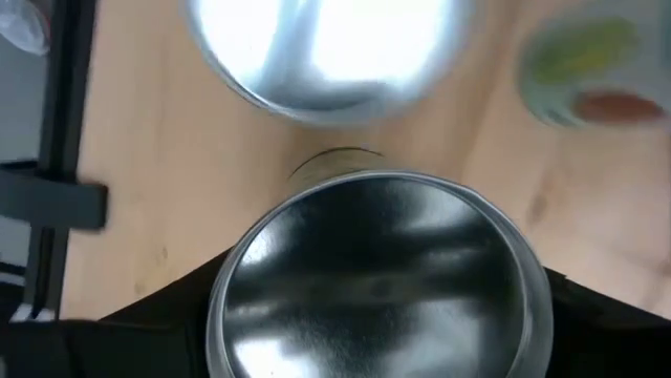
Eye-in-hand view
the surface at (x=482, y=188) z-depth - 18.3 cm.
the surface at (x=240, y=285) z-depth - 7.0 cm.
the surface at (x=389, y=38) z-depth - 16.7 cm.
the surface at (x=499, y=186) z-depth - 18.3 cm.
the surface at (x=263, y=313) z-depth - 7.0 cm.
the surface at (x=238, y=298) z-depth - 7.0 cm.
